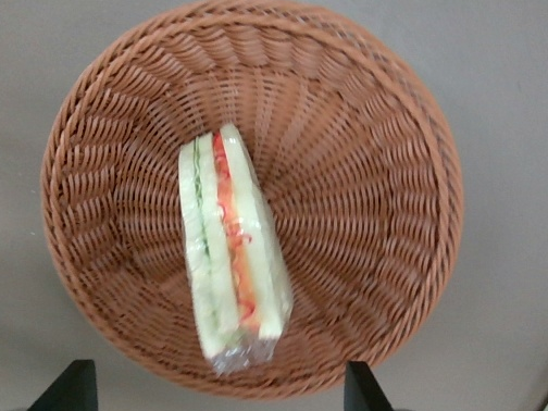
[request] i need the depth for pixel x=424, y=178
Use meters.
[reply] 0.286 meters.
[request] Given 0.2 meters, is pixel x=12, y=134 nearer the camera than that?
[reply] Nope.
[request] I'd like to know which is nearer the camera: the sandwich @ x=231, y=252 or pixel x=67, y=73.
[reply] The sandwich @ x=231, y=252.
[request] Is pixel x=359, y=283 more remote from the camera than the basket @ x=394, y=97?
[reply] Yep.
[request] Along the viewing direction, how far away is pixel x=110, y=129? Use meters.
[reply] 0.301 meters.
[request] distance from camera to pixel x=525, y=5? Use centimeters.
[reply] 30.1 centimeters.
